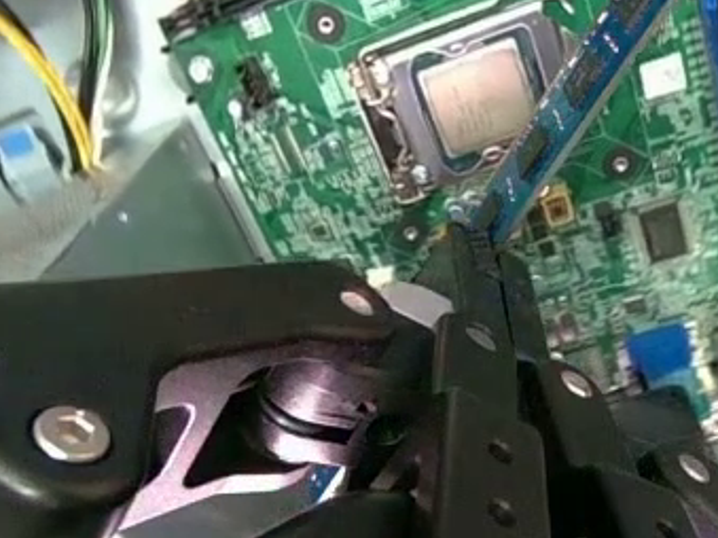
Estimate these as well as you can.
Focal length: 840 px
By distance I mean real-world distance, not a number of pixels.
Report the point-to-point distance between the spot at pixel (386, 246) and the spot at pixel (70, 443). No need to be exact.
around 231mm
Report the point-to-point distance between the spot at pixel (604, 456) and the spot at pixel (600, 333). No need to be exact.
around 205mm
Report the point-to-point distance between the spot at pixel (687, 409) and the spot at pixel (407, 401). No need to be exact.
around 163mm
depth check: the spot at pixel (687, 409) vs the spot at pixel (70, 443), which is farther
the spot at pixel (687, 409)
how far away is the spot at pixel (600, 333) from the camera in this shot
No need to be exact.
around 309mm
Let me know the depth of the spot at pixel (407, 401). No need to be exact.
around 113mm
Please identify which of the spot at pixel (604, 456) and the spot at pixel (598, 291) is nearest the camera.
the spot at pixel (604, 456)
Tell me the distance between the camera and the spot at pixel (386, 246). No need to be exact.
around 301mm
